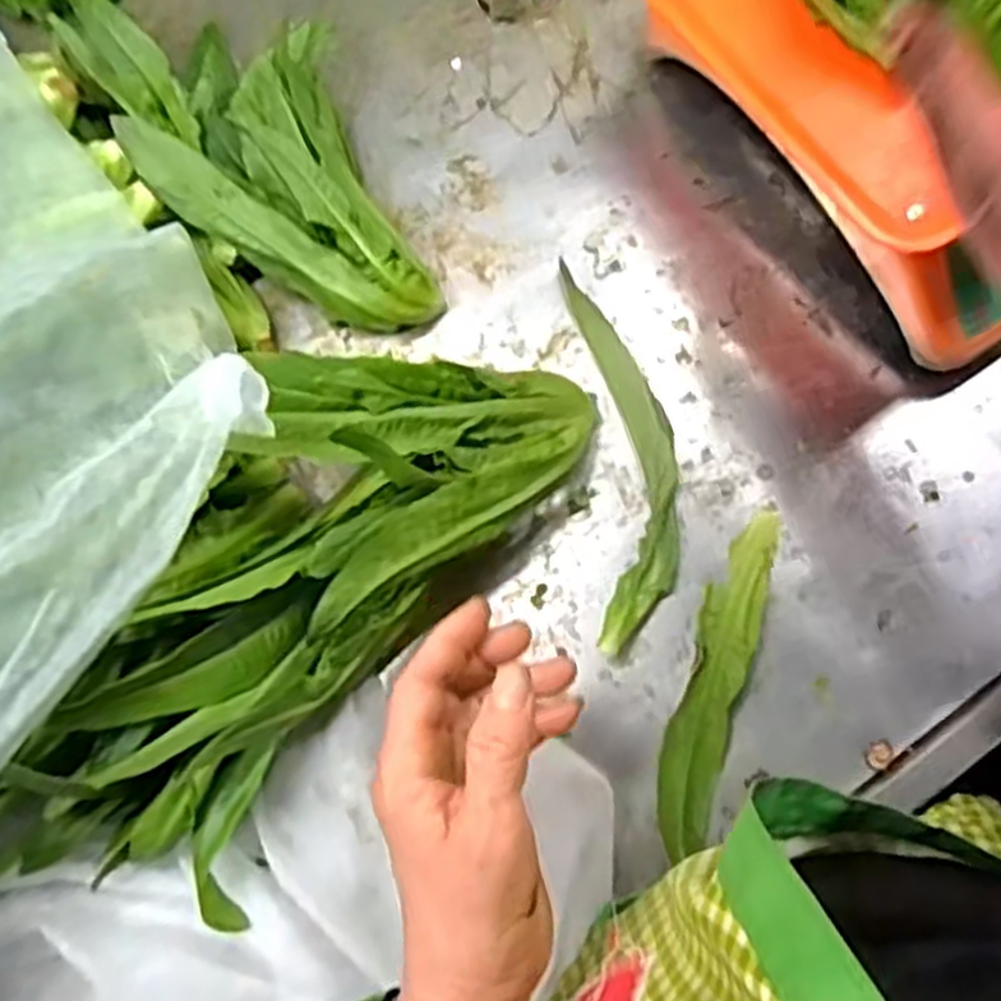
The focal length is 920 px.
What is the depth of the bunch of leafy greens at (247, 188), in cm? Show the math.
Endpoints: (51, 24), (440, 315)
True size ≈ 29.2 cm
Size in pixels = sqrt((440 - 51)^2 + (315 - 24)^2) = 486 px
Distance from the camera = focal length * true size / size in pixels = 920 * 29.2 / 486 = 55.3 cm
